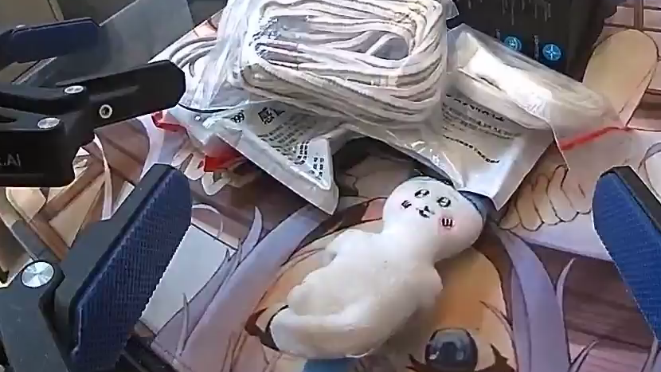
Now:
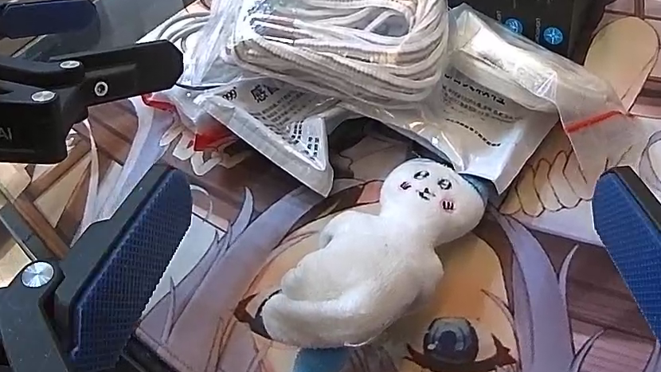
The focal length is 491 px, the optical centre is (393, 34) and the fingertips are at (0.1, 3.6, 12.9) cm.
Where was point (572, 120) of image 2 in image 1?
[567, 138]
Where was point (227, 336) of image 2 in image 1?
[239, 349]
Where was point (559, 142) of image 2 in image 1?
[557, 158]
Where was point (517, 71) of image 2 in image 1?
[513, 91]
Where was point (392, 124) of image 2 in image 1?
[394, 144]
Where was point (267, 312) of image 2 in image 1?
[276, 326]
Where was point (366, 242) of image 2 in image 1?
[366, 260]
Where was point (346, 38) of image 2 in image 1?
[348, 62]
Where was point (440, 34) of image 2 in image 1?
[439, 55]
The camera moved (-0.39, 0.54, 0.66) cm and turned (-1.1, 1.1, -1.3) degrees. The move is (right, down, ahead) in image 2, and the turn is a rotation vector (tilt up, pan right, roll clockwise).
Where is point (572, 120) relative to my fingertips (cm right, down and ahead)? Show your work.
In image 1: (567, 138)
Lens distortion: small
Without the rotation = (567, 138) rotated by (1.1, -1.1, 1.3) degrees = (554, 131)
Parallax in x = 554 - 572 = -18 px
Pixels from centre = 554 - 393 = 161 px
Depth = (focal length × move right - pixels from centre × move ahead) / parallax = (491 × (-0.39) - 161 × 0.66) / (-18) = (-191.49 - 106.26) / (-18) = -297.75 / (-18) = 16.5 cm
Right of the camera ≈ 6.4 cm
Down from the camera ≈ 3.1 cm
From the fingertips = (right, down, depth) - fingertips = (6.4, 3.1, 16.5) - (0.1, 3.6, 12.9) = (6.3, -0.5, 3.6) cm
If I closed now, would that point be between the fingertips? no
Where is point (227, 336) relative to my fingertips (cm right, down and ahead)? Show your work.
In image 1: (239, 349)
Lens distortion: too large to triangulate
Depth ≈ 13.6 cm
Right of the camera ≈ -5.6 cm
Down from the camera ≈ 10.2 cm
From the fingertips = (right, down, depth) - fingertips = (-5.6, 10.2, 13.6) - (0.1, 3.6, 12.9) = (-5.7, 6.6, 0.7) cm
If I closed now, would that point be between the fingertips? no
